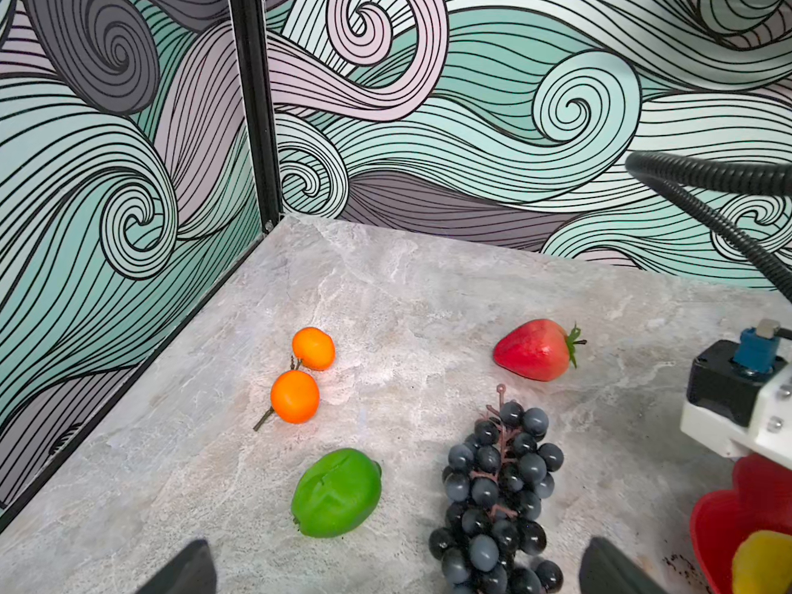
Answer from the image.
Q: Would the strawberry at (536, 350) need a longer hook than the dark fruit at (548, 572) to pull it in to the camera?
A. no
B. yes
A: B
Q: In standard image coordinates, is the x value of the dark fruit at (548, 572) greater than half the image width?
A. no
B. yes
A: B
